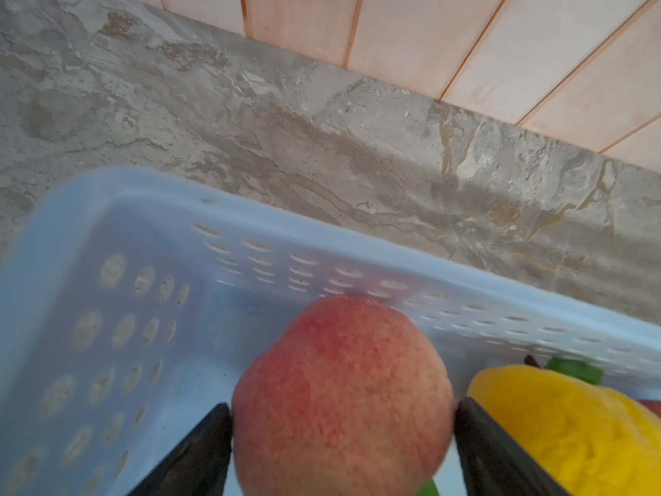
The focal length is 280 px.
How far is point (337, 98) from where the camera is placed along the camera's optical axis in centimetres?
18.3

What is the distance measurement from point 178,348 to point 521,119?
0.253 metres

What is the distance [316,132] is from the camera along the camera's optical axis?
0.573 ft

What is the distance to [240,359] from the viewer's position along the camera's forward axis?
0.134 m

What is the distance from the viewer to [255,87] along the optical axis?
0.176 meters

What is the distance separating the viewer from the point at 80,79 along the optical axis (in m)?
0.161

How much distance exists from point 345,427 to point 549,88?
0.219m

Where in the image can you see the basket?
(84, 205)

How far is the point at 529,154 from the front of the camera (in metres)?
0.198

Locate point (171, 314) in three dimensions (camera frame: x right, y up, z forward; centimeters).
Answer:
(-6.3, -2.5, 11.4)

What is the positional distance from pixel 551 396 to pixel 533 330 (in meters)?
0.026

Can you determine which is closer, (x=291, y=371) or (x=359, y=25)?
(x=291, y=371)

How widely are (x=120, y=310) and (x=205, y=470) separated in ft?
0.159

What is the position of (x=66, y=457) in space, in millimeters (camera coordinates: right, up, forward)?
(-70, -52, 76)

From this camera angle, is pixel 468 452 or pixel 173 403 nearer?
pixel 468 452

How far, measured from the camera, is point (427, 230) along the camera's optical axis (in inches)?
6.70

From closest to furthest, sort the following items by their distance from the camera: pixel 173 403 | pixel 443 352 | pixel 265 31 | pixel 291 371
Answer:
1. pixel 291 371
2. pixel 173 403
3. pixel 443 352
4. pixel 265 31

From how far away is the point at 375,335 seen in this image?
0.085 meters
